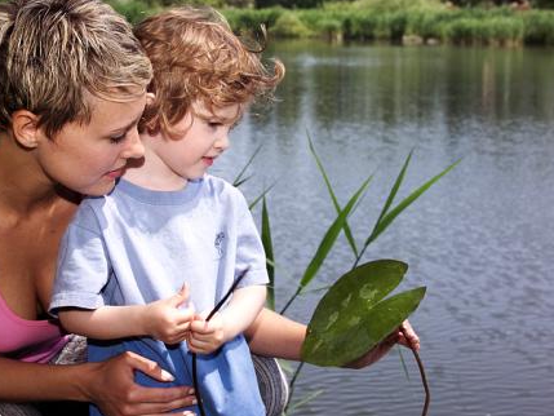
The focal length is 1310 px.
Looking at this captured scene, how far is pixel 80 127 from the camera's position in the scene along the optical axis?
134 cm

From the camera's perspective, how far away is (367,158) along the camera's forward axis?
823 cm

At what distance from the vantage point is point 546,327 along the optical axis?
4515 millimetres

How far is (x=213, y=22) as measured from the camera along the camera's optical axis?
1484mm

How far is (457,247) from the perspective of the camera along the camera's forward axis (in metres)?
5.61

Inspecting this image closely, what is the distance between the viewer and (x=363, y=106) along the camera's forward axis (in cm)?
1144

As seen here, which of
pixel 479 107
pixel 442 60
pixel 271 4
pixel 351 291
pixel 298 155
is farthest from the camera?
pixel 271 4

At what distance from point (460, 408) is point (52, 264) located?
91.0 inches

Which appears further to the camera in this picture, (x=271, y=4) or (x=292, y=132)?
(x=271, y=4)

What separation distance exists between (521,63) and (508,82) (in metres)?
3.95

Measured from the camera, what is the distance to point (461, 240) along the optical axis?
5.75 meters

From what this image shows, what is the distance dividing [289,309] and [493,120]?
6.56 metres

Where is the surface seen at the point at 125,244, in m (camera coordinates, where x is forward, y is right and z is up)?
(1.41, -0.16, -0.04)

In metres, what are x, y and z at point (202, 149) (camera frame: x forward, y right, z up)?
(1.41, -0.08, 0.06)

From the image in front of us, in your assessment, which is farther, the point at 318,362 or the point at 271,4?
the point at 271,4

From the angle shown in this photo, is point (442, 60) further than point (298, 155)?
Yes

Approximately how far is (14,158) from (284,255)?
12.6 ft

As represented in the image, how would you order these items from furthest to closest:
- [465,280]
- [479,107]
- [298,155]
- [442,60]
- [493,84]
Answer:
[442,60]
[493,84]
[479,107]
[298,155]
[465,280]

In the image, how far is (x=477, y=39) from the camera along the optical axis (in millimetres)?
25550

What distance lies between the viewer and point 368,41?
91.2 feet

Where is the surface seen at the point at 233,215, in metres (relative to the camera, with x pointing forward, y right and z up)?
(1.46, -0.05, -0.01)

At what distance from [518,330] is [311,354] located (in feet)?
10.1

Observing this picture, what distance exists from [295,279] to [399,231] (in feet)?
3.55
